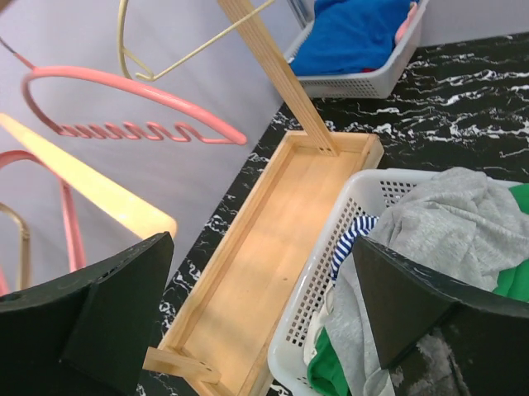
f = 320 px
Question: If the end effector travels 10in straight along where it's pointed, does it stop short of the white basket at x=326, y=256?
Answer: nope

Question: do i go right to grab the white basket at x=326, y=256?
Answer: yep

